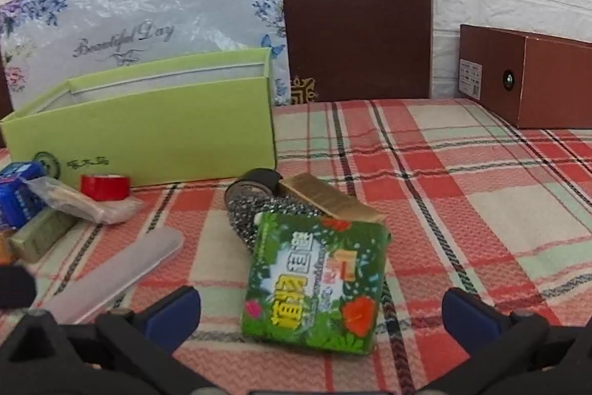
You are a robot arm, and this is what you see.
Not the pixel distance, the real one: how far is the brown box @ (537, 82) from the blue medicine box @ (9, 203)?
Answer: The distance from the brown box @ (537, 82) to the blue medicine box @ (9, 203) is 0.532 meters.
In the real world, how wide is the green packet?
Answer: Width-wise, the green packet comes in at 0.061 meters.
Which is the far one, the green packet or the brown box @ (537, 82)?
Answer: Comparing the brown box @ (537, 82) and the green packet, the more distant object is the brown box.
